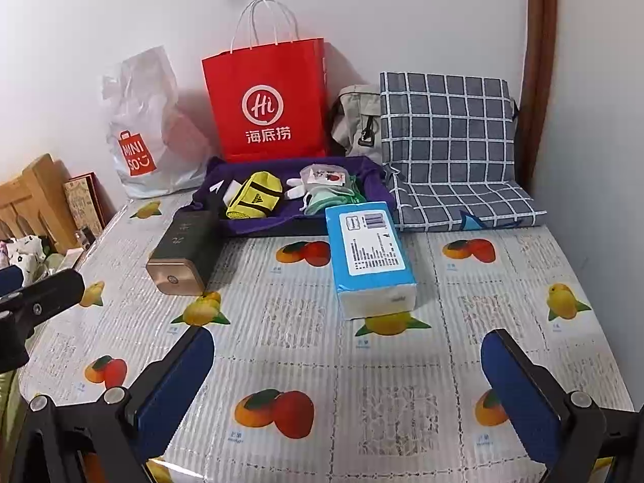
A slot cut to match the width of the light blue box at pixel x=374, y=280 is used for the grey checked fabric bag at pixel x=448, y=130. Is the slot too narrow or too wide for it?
Too narrow.
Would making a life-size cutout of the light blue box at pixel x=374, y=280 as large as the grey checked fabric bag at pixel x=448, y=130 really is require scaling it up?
Yes.
